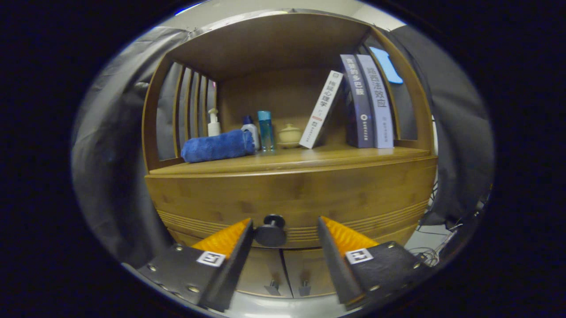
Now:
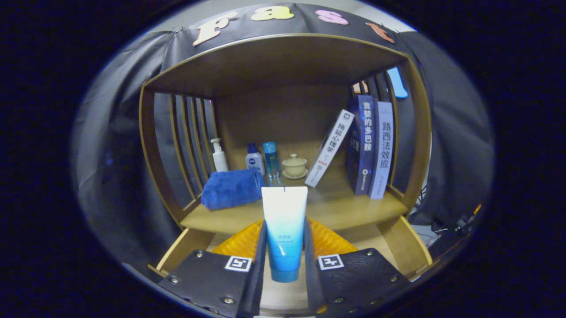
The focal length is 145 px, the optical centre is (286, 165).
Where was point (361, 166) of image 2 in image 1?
[358, 112]
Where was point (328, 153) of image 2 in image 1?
[322, 107]
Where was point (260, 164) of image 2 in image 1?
[254, 135]
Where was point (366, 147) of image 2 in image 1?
[358, 92]
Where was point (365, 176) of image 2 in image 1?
[365, 122]
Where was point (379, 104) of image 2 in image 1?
[359, 56]
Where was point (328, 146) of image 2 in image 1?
[321, 101]
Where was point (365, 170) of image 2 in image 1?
[363, 115]
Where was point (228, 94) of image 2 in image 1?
[231, 77]
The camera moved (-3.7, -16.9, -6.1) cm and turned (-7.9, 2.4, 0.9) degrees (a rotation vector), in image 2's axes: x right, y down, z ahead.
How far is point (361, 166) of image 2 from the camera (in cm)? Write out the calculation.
Match in image 1: (358, 112)
Lens distortion: too large to triangulate
Depth by eye ≈ 30.5 cm
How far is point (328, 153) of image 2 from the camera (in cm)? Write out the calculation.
Match in image 1: (322, 107)
Lens distortion: too large to triangulate
Depth by eye ≈ 36.2 cm
